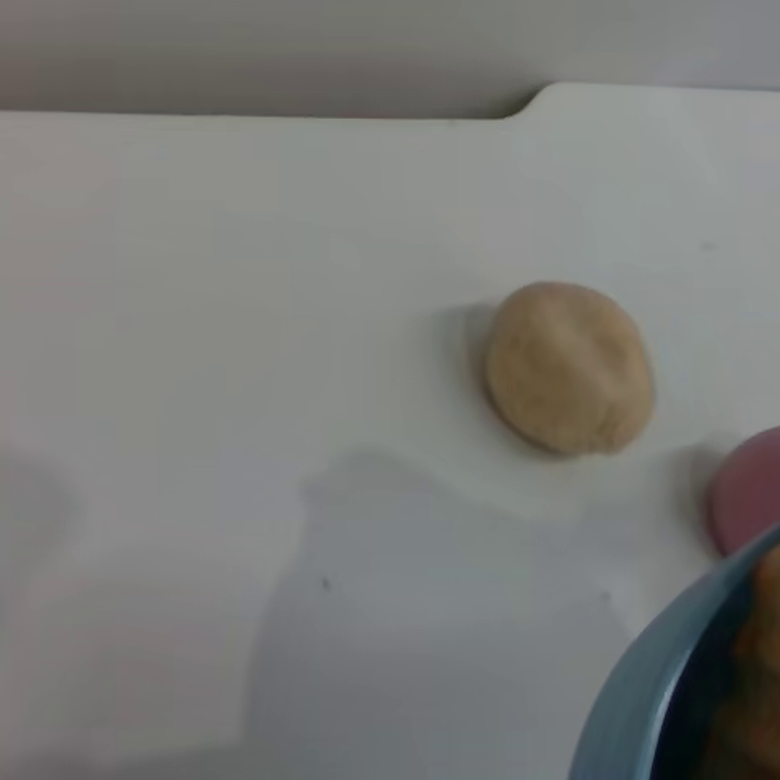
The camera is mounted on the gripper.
Can you estimate how wide the tan ball actually is? -> It's about 0.057 metres across.
From the camera, how far is the tan ball? -> I'd estimate 0.342 metres.
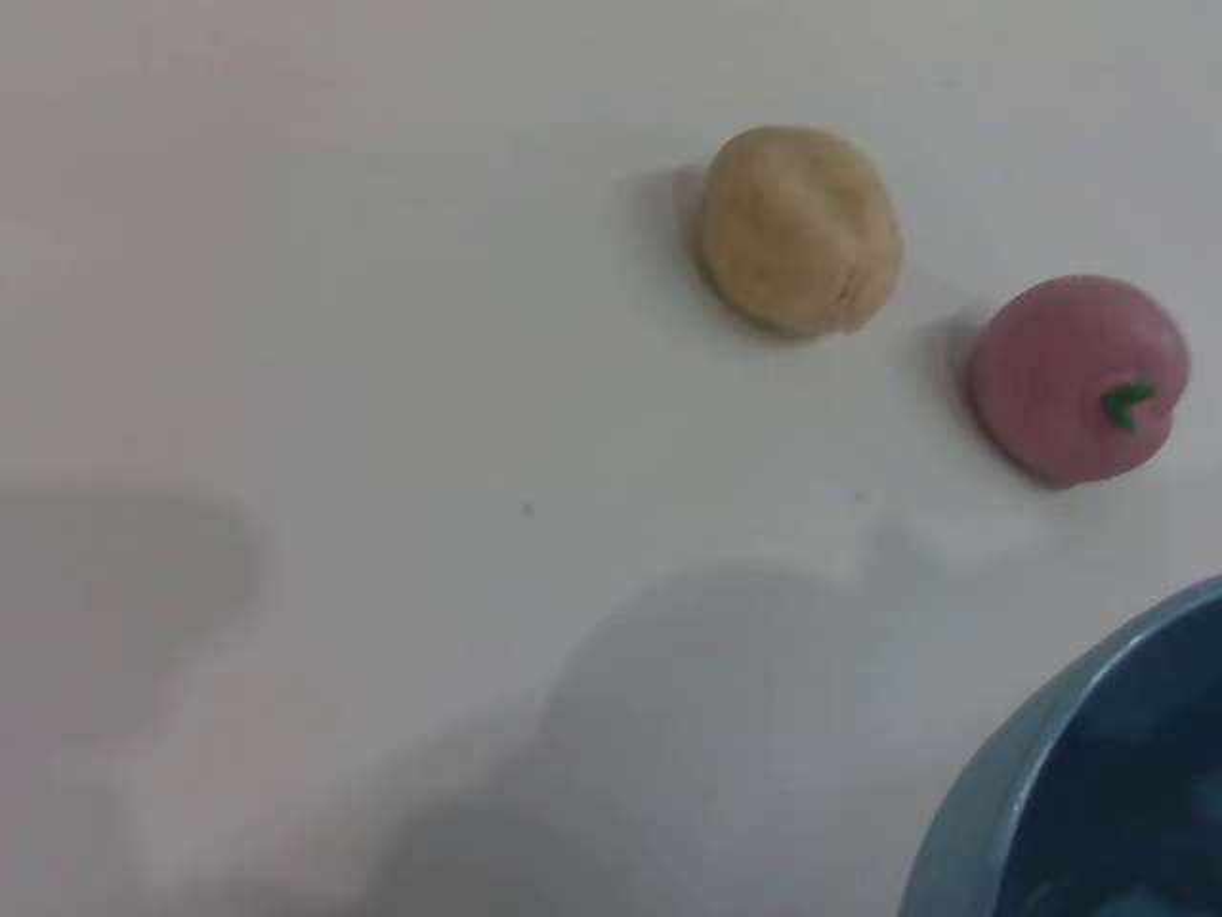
Can you estimate how wide the pink peach-like ball actually is? -> It's about 0.065 metres across.
From the camera, how far is the pink peach-like ball? -> I'd estimate 0.362 metres.
